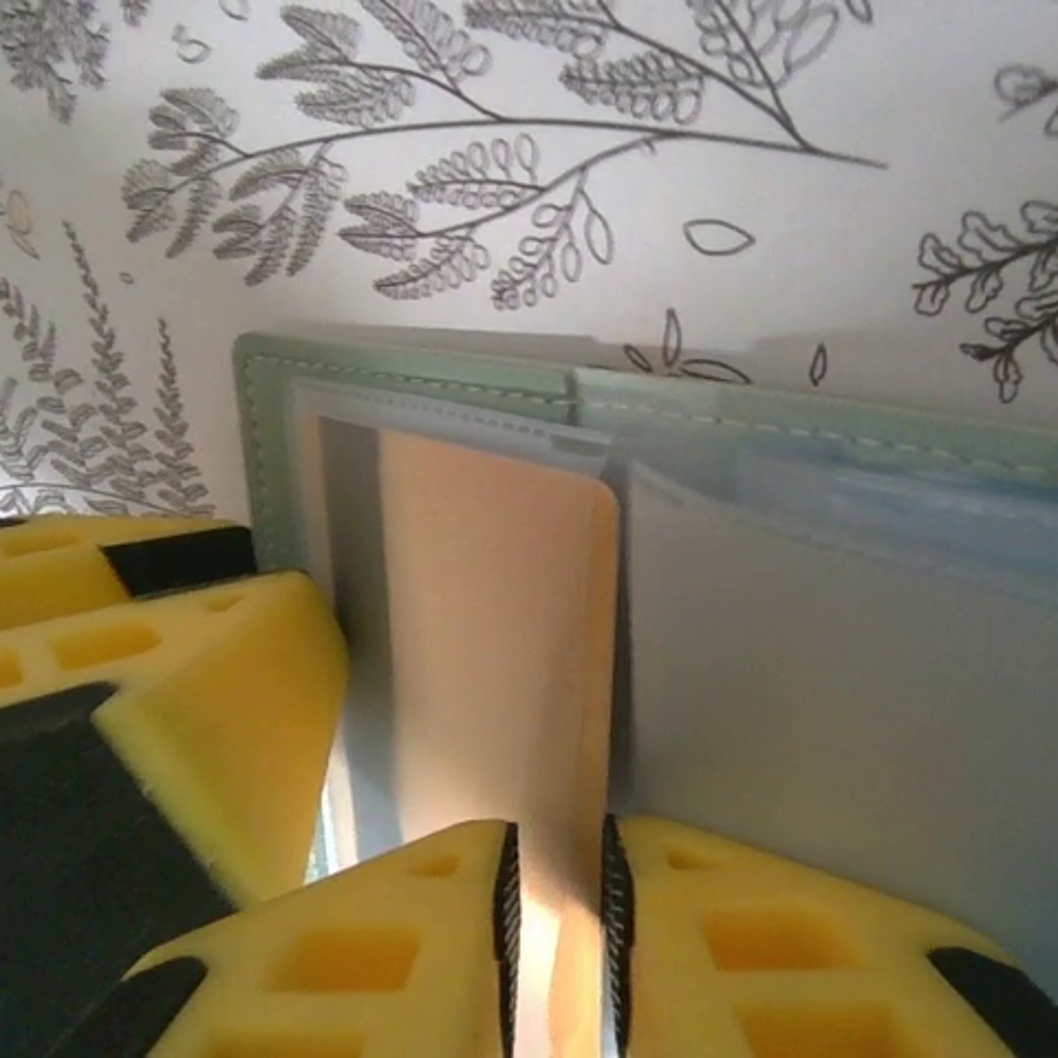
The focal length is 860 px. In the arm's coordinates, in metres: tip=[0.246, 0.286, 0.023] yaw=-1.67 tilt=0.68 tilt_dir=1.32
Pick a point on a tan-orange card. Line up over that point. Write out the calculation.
Tan-orange card: at (501, 640)
Going straight down, the gripper lands at: (590, 830)
Error right in the image ~ -0.015 m
Error up in the image ~ 0.019 m
Image right, in the arm's axes = (cos(yaw), sin(yaw)) = (cos(-1.67), sin(-1.67)) = (-0.099, -0.995)
Image up, in the arm's axes = (-sin(yaw), cos(yaw)) = (0.995, -0.099)
Move = error right * image right + error up * image up = -0.015 * (-0.099, -0.995) + 0.019 * (0.995, -0.099) = (0.020, 0.013) m
New position = tip + move = (0.246, 0.286) + (0.020, 0.013) = (0.266, 0.299) m
Length of the move = sqrt(0.020**2 + 0.013**2) = 0.024 m
Already lined up (within 0.02 m)? 0.024 >= 0.02, so no
